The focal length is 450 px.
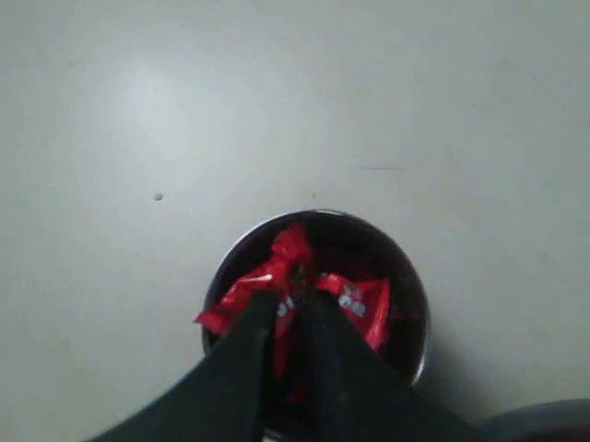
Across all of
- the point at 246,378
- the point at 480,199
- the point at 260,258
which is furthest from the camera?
the point at 480,199

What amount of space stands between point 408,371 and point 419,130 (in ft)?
0.45

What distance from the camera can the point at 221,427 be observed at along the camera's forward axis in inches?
2.40

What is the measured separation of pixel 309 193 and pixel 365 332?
0.10m

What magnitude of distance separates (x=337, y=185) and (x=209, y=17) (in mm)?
133

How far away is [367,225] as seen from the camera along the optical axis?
140 millimetres

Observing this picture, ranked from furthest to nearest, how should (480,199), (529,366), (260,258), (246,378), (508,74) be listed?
(508,74) > (480,199) > (529,366) > (260,258) > (246,378)

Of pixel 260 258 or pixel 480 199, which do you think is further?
pixel 480 199

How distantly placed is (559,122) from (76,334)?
25.3 cm

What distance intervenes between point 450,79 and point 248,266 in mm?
157

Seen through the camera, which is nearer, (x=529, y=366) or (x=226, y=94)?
(x=529, y=366)

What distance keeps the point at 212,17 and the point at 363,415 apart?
258 mm

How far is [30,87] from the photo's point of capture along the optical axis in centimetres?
27.0

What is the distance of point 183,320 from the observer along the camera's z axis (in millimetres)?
212

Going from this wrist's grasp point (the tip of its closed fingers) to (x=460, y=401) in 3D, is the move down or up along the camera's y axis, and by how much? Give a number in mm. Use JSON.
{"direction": "down", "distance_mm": 50}

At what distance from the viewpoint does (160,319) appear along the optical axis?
0.21 metres

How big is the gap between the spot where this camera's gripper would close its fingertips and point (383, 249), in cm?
4.0

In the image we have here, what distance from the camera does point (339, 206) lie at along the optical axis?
222 millimetres

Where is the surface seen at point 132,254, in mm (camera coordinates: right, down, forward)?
(-80, 26, 226)

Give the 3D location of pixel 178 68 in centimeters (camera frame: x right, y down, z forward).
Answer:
(-6.6, -7.7, 26.2)

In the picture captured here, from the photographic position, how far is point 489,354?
0.630 feet

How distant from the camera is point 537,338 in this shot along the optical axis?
192mm

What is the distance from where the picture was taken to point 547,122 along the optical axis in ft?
0.74

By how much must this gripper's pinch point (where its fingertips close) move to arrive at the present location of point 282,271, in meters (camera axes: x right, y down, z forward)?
(-0.003, -0.012, 0.010)

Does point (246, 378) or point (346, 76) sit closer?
point (246, 378)

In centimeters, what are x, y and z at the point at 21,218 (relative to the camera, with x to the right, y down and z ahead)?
(-14.2, 0.9, 24.0)

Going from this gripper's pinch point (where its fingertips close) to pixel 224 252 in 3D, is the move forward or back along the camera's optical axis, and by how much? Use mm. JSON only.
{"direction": "forward", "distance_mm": 101}
